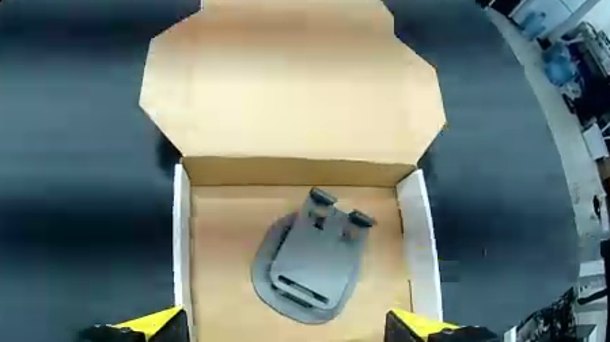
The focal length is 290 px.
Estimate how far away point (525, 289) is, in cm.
26.6
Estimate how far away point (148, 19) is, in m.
0.266
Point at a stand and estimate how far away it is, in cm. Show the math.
Position in the image: (313, 265)
Endpoints: (281, 314), (339, 210)
Apparent span = √((339 − 281)² + (314 − 210)²) = 119 px
Real span ≈ 9.2 cm
Depth = focal length × real span ÷ apparent span = 290 × 9.2 ÷ 119 = 22.4 cm
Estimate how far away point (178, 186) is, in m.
0.184
